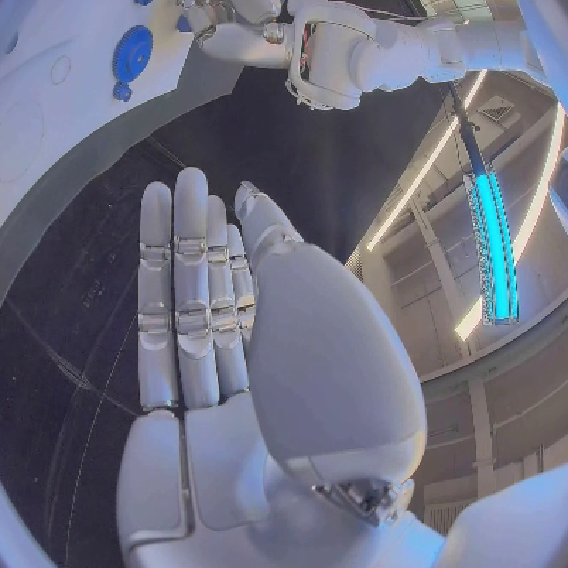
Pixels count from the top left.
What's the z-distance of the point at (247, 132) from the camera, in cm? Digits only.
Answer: 88.9
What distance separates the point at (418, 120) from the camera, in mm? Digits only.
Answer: 938
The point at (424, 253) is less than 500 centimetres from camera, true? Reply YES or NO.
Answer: YES
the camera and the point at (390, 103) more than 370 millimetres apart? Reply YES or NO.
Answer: YES
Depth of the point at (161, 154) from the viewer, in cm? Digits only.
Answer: 75.5
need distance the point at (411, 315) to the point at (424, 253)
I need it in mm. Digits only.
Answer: 787
